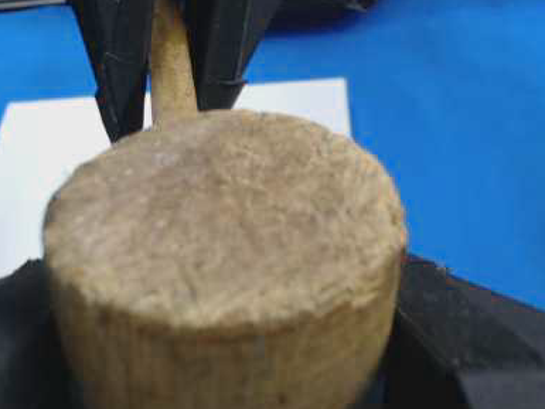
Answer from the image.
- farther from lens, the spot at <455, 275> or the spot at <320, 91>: the spot at <320, 91>
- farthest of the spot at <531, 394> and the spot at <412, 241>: the spot at <412, 241>
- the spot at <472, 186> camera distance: 493 mm
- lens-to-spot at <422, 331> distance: 121 mm
